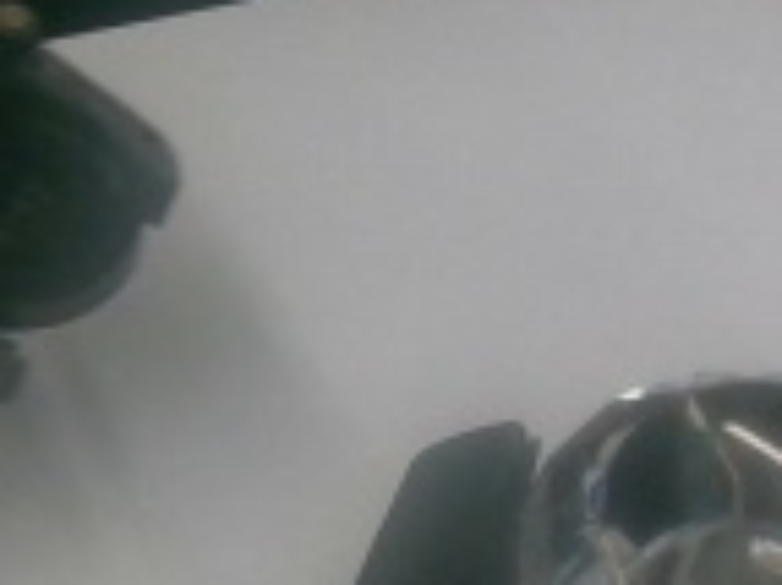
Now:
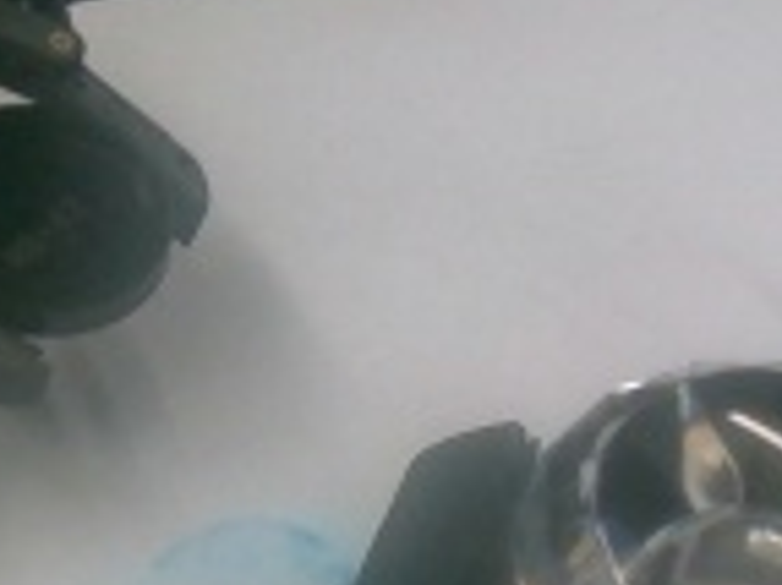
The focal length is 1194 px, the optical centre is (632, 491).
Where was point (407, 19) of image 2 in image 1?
[409, 67]
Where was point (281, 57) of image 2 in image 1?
[276, 105]
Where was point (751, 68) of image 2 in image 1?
[766, 135]
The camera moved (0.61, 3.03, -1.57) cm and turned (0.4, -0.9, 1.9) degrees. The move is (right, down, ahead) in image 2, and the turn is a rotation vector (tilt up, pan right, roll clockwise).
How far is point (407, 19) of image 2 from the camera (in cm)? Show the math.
In image 1: (409, 67)
Lens distortion: small
Without the rotation = (409, 67) rotated by (-0.4, 0.9, -1.9) degrees = (415, 85)
Parallax in y = 85 - 19 = 66 px
Pixels from centre = 85 - 491 = -406 px
Depth = (focal length * move down - pixels from centre * move ahead) / parallax = (1194 * 3.03 - (-406) * (-1.57)) / 66 = (3617.82 - 637.42) / 66 = 2980.4 / 66 = 45.2 cm
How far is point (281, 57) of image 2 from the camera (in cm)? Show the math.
In image 1: (276, 105)
Lens distortion: small
Without the rotation = (276, 105) rotated by (-0.4, 0.9, -1.9) degrees = (285, 128)
Parallax in y = 128 - 57 = 71 px
Pixels from centre = 128 - 491 = -363 px
Depth = (focal length * move down - pixels from centre * move ahead) / parallax = (1194 * 3.03 - (-363) * (-1.57)) / 71 = (3617.82 - 569.91) / 71 = 3047.91 / 71 = 42.9 cm
